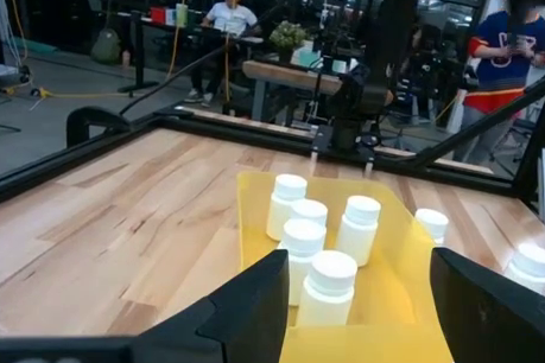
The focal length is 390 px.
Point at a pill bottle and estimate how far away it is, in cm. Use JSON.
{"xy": [291, 184], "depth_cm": 42.2}
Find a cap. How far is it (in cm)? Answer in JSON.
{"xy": [362, 209], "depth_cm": 39.8}
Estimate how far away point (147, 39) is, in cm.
388.5
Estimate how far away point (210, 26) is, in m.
3.243
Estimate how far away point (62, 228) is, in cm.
38.5
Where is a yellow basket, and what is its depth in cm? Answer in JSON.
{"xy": [380, 351], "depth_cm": 26.0}
